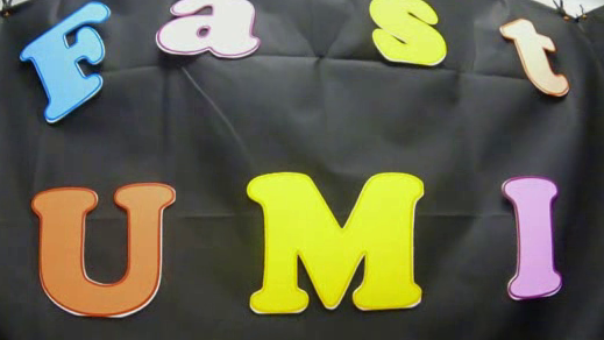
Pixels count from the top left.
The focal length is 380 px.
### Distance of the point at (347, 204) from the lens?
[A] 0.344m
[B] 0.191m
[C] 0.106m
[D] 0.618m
[D]

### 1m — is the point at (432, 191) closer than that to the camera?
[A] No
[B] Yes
[B]

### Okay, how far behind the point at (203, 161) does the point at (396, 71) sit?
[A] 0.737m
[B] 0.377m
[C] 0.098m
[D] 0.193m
[C]

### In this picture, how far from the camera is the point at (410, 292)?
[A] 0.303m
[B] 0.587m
[B]

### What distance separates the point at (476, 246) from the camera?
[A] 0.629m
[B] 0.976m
[A]

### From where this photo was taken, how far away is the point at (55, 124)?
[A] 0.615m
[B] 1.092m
[A]

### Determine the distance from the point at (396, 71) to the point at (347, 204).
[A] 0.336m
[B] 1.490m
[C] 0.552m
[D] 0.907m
[A]

